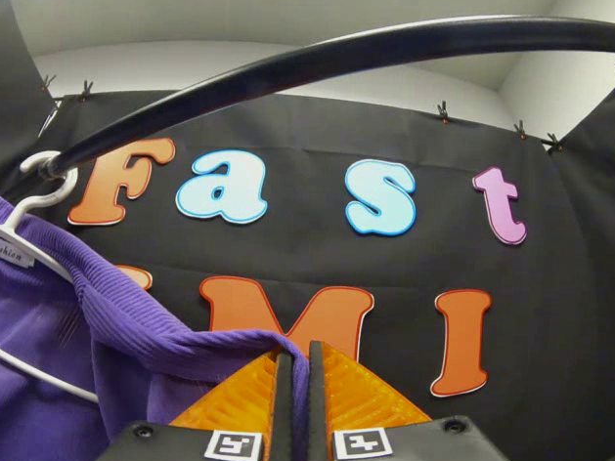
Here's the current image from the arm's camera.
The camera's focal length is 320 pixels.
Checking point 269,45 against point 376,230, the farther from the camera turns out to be point 269,45.
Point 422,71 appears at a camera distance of 210.2 centimeters.
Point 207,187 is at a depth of 78.4 centimeters.
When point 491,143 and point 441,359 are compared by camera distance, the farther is point 491,143.
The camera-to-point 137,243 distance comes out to 68.6 centimeters.
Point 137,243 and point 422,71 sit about 245.1 centimeters from each other.
